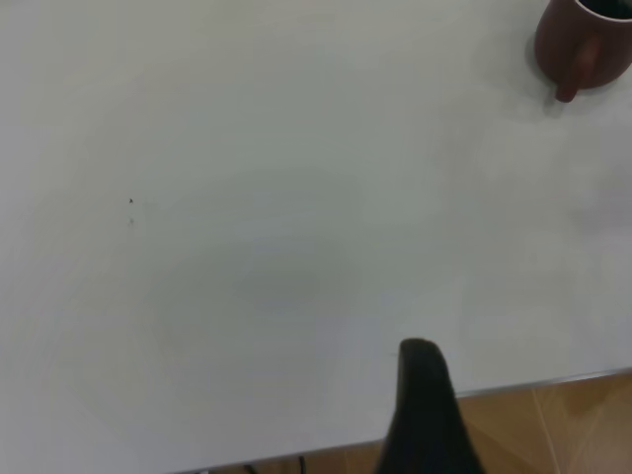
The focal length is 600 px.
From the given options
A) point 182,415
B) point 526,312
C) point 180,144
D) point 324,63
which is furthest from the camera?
point 324,63

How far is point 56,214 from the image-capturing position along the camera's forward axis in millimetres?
542

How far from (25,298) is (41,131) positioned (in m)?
0.17

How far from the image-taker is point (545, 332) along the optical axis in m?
0.50

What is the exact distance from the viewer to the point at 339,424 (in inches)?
18.32

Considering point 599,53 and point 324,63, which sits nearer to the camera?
point 599,53

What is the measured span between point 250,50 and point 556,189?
329mm

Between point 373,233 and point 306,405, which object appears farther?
point 373,233

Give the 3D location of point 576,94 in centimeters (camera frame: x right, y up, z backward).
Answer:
(24.8, 14.7, -59.8)

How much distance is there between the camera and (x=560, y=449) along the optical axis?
142.8cm

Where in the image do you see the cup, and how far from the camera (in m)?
(585, 44), 0.534 m

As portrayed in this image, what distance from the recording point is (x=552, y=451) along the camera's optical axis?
142.7cm

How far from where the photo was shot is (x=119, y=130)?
0.58 m

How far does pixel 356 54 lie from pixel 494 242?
0.24 metres

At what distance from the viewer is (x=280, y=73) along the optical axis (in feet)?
2.00

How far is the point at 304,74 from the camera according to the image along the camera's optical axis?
60.9cm

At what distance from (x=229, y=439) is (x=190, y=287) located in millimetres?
130

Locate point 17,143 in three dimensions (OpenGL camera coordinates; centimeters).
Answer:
(-28.7, 9.5, -57.4)
